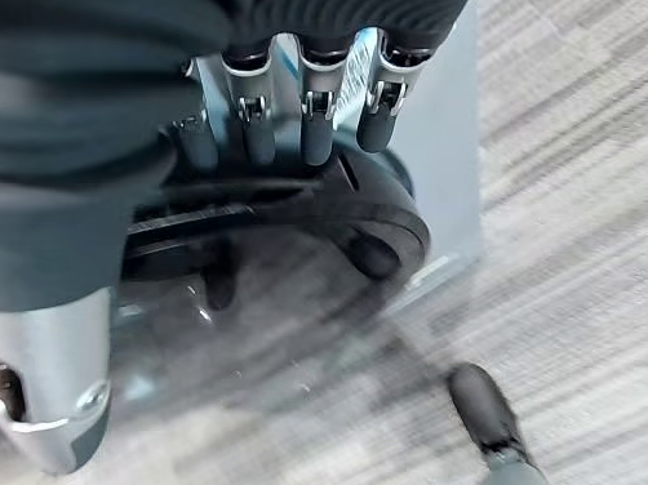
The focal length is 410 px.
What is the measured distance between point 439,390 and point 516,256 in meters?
0.22

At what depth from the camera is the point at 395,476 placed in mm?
601

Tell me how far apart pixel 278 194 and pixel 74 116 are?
12.4 cm

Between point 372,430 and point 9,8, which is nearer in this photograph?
point 9,8

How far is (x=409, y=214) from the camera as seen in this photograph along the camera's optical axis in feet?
0.68

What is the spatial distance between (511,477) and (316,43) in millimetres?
531

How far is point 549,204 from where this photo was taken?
606 mm

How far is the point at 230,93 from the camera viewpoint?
0.443ft

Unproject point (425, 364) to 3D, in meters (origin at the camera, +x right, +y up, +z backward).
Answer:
(0.151, -0.184, -0.623)

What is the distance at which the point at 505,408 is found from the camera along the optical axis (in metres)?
0.55

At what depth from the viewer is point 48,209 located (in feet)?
0.16

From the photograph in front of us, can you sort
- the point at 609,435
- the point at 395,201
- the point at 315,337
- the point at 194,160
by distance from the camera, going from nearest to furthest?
the point at 194,160, the point at 395,201, the point at 609,435, the point at 315,337

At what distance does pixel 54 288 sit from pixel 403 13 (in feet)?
0.25

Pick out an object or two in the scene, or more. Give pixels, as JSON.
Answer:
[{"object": "door", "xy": [336, 218]}]

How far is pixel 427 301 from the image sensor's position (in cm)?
64.0

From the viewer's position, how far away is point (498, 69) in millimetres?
661

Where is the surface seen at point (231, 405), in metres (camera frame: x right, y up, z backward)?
(-0.169, -0.299, -0.719)

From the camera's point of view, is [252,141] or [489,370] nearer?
[252,141]
